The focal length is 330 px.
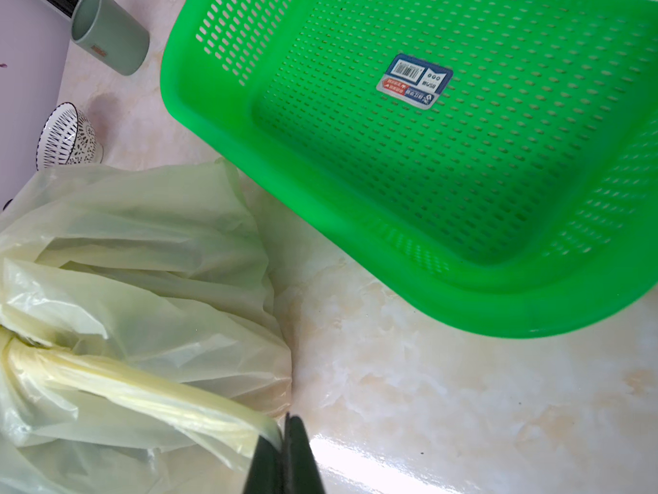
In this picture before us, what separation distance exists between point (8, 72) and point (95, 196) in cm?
66.3

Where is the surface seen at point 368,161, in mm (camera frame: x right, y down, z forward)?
(32, -71, 300)

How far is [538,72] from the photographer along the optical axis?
263 millimetres

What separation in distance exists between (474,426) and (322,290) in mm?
145

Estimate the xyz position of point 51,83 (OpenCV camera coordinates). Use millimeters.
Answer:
(-578, -317, 601)

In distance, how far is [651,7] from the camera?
0.801 feet

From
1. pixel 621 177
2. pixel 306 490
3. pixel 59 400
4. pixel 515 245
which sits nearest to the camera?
pixel 306 490

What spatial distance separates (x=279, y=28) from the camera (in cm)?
35.2

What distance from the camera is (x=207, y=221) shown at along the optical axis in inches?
8.84

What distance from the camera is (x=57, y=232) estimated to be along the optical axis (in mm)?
142

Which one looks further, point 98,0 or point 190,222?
point 98,0

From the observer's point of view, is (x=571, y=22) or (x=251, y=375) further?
(x=571, y=22)

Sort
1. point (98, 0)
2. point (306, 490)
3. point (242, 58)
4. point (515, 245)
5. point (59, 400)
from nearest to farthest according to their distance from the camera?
point (306, 490), point (59, 400), point (515, 245), point (242, 58), point (98, 0)

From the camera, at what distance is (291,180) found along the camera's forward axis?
21.4 cm

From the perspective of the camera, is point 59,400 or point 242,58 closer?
point 59,400

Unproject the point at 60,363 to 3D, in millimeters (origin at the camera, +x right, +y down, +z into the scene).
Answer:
(-108, 44, 115)

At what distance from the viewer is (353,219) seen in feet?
0.657

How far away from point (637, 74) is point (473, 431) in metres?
0.243

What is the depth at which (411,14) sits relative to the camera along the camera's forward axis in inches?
12.23

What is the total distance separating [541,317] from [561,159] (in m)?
0.137

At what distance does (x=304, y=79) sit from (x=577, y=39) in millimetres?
218

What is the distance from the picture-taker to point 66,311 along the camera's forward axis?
0.418 feet

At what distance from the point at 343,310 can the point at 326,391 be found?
0.066 m
